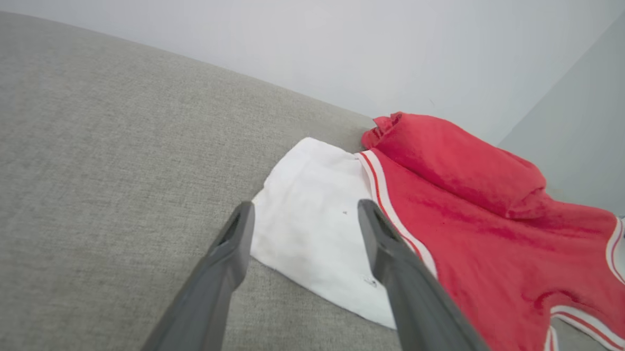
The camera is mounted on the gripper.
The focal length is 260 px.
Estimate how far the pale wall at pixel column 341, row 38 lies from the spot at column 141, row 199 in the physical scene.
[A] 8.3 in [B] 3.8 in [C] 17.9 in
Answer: C
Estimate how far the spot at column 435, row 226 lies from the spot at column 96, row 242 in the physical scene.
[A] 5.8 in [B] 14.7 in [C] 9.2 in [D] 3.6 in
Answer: C
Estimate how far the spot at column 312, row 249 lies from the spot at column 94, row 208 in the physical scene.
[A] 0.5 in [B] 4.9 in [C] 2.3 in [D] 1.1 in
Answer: B
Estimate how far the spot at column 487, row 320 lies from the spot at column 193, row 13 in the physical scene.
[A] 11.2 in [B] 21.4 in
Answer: B
